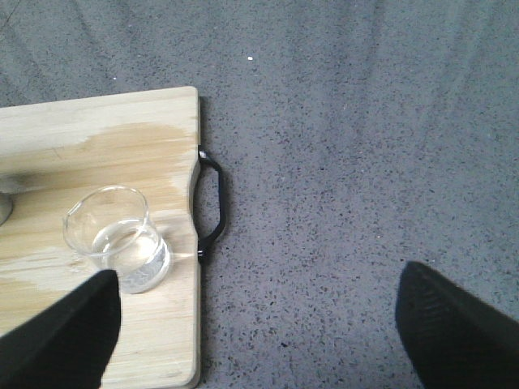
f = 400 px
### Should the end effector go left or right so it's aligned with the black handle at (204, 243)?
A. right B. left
B

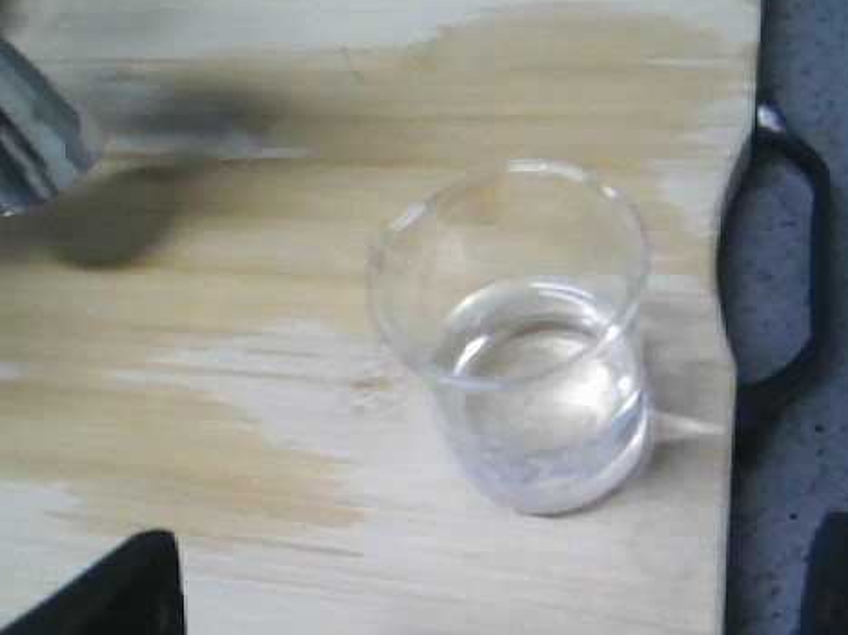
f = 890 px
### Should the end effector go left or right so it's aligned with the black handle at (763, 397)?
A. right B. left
A

